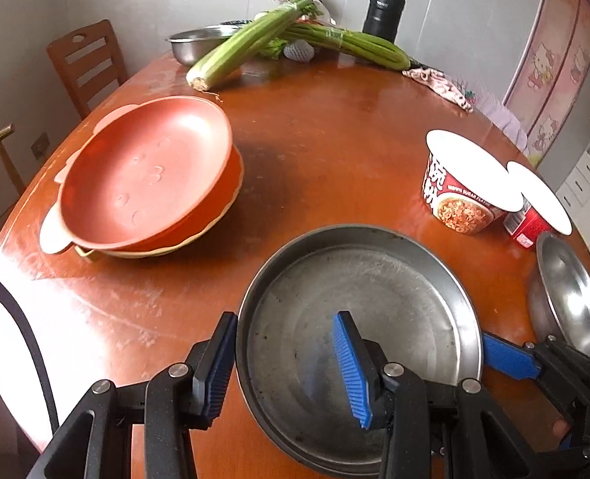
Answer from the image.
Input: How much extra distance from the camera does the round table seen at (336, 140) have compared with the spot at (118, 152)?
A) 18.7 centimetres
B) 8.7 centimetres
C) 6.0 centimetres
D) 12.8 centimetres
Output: B)
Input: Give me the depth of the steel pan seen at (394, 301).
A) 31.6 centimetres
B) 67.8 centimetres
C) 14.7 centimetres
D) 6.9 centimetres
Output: C)
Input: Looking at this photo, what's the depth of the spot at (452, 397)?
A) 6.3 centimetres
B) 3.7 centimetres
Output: A)
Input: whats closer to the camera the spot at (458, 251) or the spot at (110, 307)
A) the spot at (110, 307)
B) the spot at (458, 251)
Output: A)
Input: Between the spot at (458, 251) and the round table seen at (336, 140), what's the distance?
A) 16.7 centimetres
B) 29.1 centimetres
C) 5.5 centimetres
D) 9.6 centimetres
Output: A)
